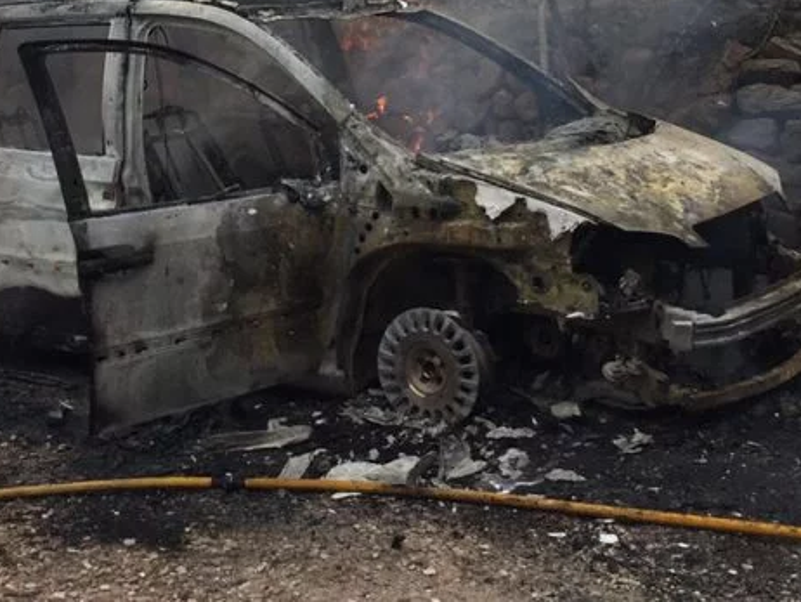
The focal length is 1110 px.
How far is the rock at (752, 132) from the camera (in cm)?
772.7
